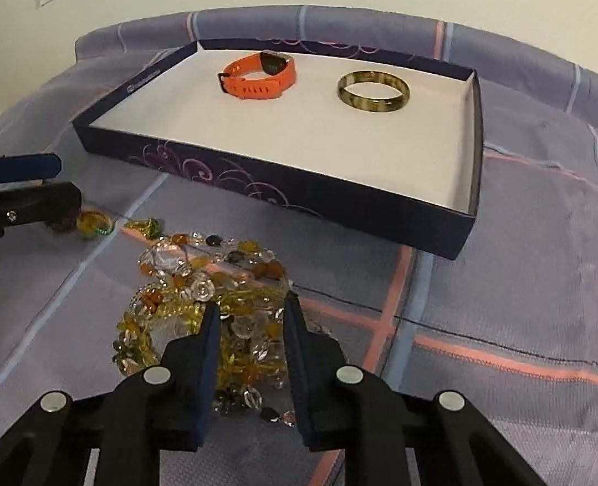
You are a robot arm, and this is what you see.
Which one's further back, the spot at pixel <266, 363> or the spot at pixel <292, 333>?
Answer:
spot at pixel <266, 363>
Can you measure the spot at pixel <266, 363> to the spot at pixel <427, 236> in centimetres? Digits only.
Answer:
9.4
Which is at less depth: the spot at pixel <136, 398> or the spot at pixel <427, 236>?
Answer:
spot at pixel <136, 398>
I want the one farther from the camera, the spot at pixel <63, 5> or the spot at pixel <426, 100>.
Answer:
spot at pixel <63, 5>
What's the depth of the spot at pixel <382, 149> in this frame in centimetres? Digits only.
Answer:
21.5
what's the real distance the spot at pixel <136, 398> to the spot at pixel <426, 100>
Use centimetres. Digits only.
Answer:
28.4
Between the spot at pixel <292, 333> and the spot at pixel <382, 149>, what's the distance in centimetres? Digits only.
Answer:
15.8
